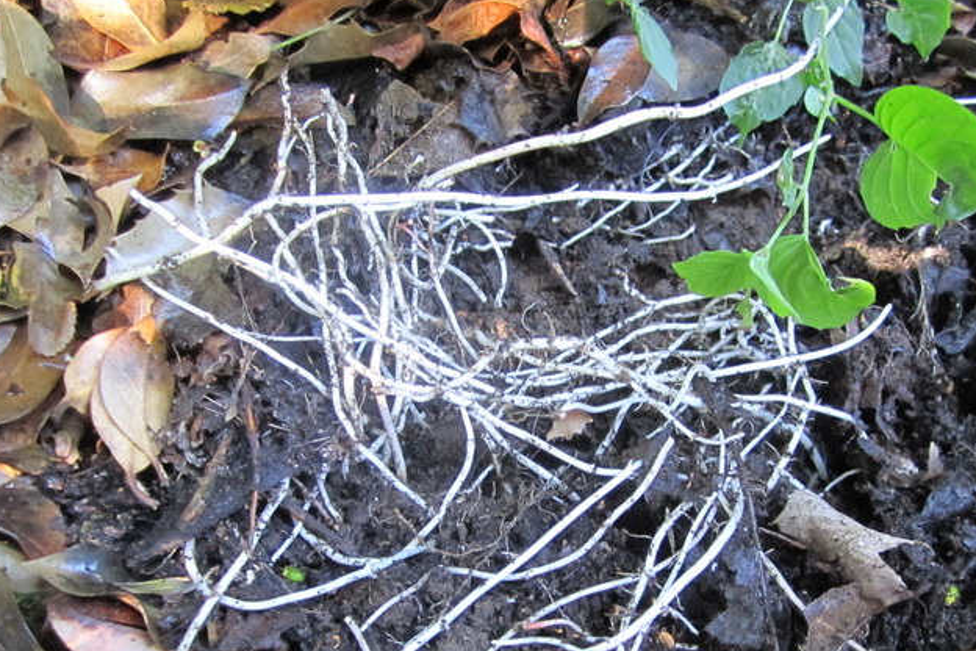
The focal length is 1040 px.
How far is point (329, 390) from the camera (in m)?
0.520
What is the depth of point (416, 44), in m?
0.553
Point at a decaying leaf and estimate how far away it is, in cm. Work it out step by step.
Position in the image: (124, 393)
Endpoints: (114, 329), (144, 501)
Apparent size = √((144 − 114)² + (501 − 329)²) = 175 px
Actual size ≈ 8.3 cm
Distance from the camera = focal length × actual size / apparent size = 1040 × 8.3 / 175 = 49.3 cm
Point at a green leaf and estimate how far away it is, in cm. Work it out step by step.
Position in the image: (928, 160)
Endpoints: (907, 227), (948, 97)
Apparent size = √((948 − 907)² + (227 − 97)²) = 136 px
Actual size ≈ 6.1 cm
Distance from the camera = focal length × actual size / apparent size = 1040 × 6.1 / 136 = 46.6 cm
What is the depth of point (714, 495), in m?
0.511
